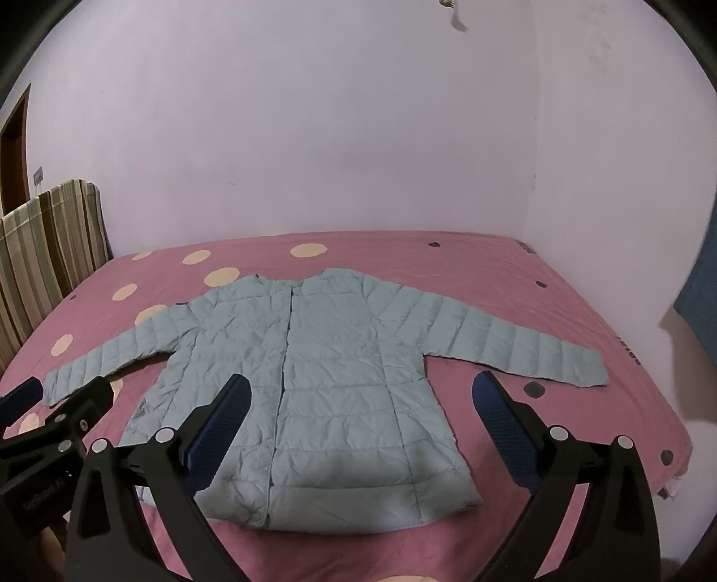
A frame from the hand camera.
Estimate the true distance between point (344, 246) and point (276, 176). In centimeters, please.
Around 35.0 centimeters

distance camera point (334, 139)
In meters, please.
Around 0.767 meters

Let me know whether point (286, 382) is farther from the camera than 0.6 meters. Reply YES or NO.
NO

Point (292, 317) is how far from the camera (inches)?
Around 20.6 inches

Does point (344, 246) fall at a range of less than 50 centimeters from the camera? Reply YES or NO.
NO

